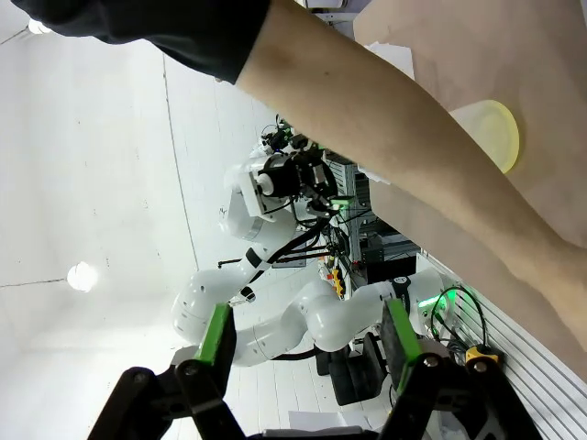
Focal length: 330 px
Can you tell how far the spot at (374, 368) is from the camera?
About 7.8 feet.
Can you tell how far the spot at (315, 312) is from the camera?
About 2.7 feet.
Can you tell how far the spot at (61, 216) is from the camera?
About 12.6 feet.
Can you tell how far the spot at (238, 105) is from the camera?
About 13.0 feet.
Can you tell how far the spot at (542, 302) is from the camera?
About 1.1 feet.
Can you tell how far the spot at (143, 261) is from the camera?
About 14.3 feet.
